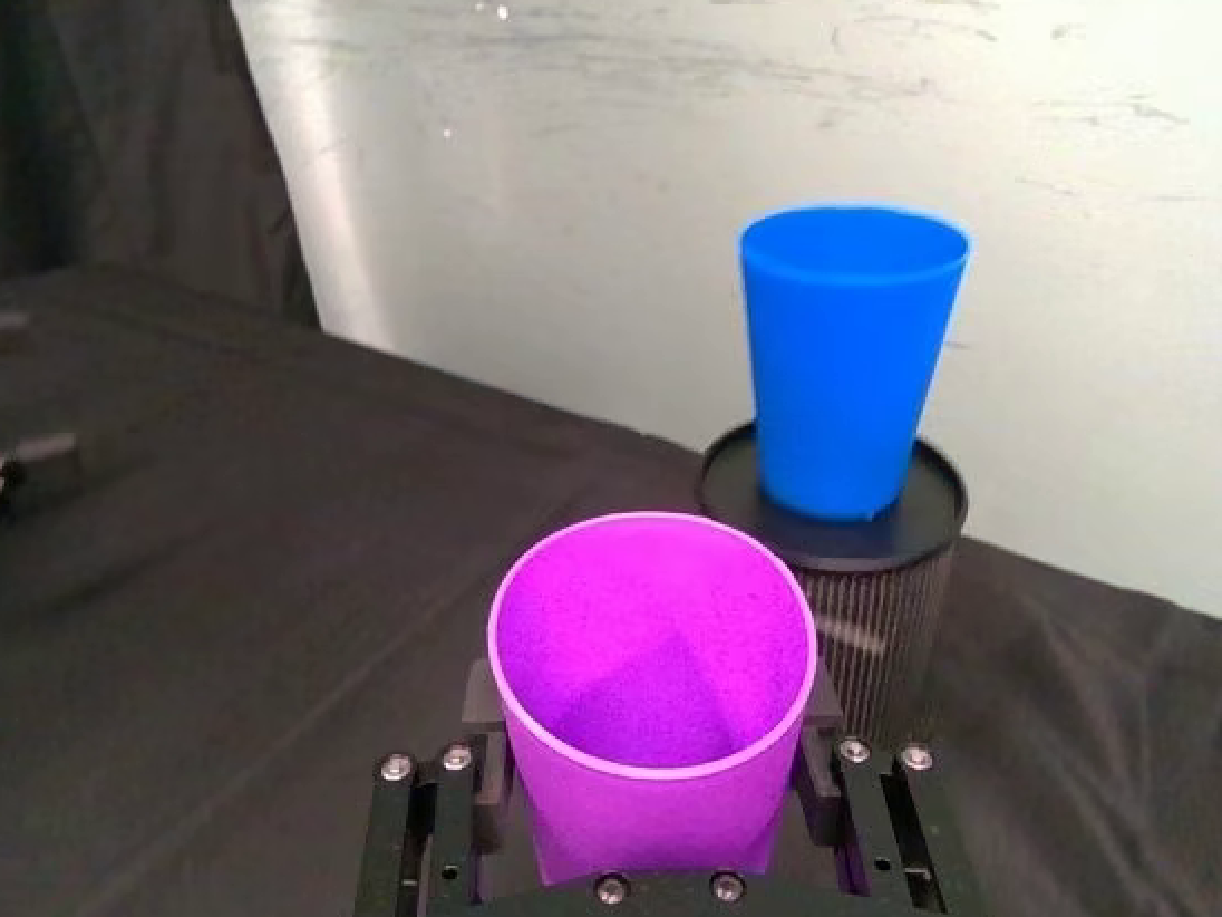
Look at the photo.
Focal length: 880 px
The overall length of the blue cup @ (x=850, y=286) works out to 3.7 inches.
The blue cup @ (x=850, y=286) measures 1.9 inches across.
Between the blue cup @ (x=850, y=286) and the purple cup @ (x=647, y=632), the one that lies farther from the camera is the blue cup.
